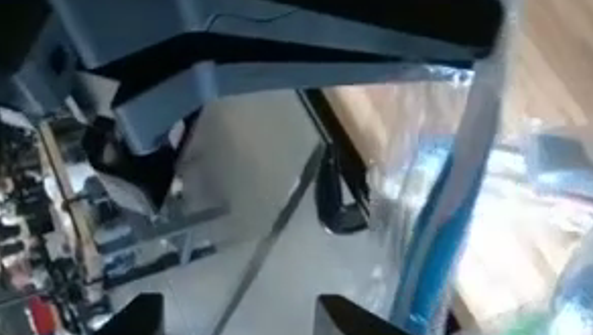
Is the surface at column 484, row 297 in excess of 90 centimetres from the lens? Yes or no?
No.
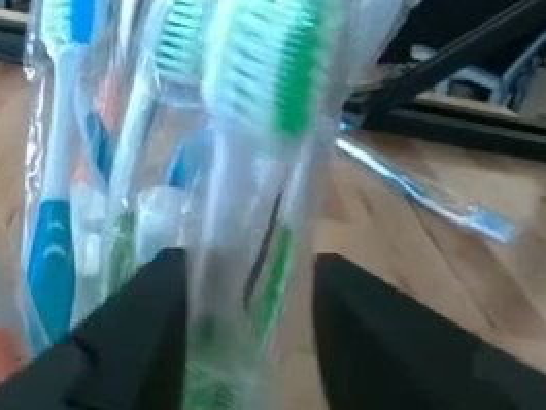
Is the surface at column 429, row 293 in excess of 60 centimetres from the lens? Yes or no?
No.
